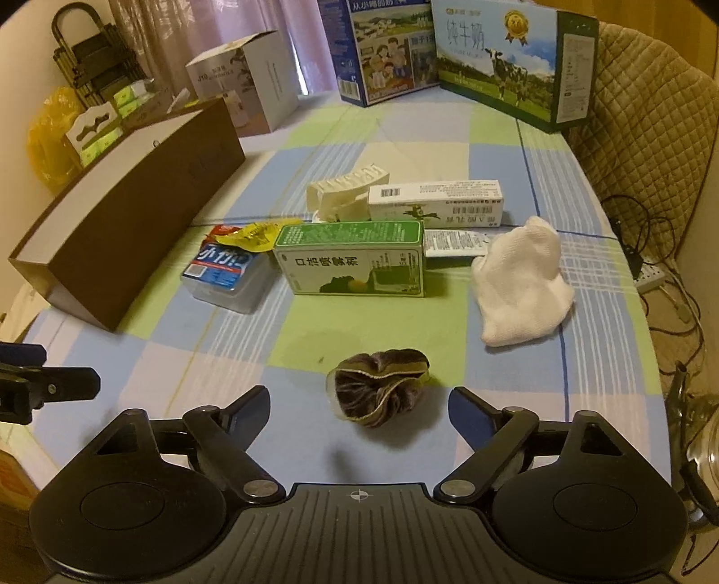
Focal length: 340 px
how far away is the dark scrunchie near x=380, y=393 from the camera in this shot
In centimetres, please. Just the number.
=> 18.0
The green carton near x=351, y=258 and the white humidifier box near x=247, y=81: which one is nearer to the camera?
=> green carton
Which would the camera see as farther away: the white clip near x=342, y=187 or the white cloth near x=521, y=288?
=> white clip
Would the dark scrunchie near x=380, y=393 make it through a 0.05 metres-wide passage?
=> yes
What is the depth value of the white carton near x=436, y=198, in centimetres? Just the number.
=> 28.4
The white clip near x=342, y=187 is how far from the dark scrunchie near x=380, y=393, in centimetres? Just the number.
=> 20.4
